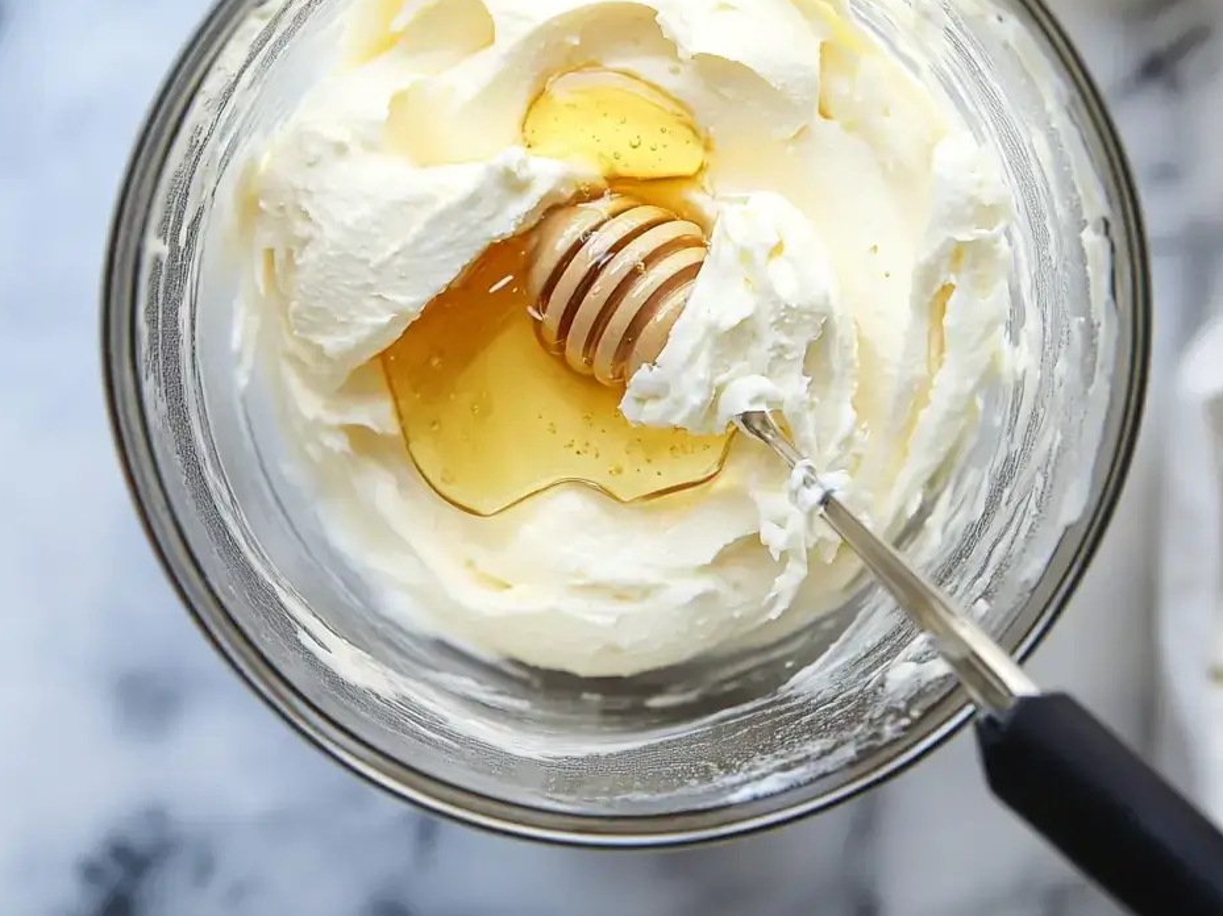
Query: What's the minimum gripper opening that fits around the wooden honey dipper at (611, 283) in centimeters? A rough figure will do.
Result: 3cm.
